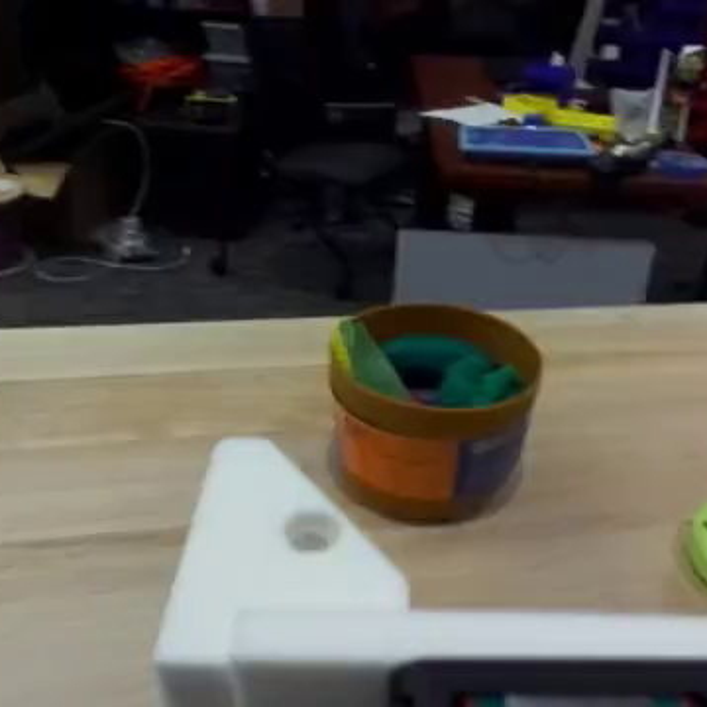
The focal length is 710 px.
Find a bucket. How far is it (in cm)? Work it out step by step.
Pixel: (425, 458)
Edges: (336, 413), (529, 413)
Apparent size = 529 - 336 = 193 px
Actual size ≈ 11.9 cm
Depth = focal length * actual size / apparent size = 710 * 11.9 / 193 = 43.8 cm
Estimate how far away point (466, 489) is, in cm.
45.2
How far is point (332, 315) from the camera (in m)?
2.623
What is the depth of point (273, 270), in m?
2.926
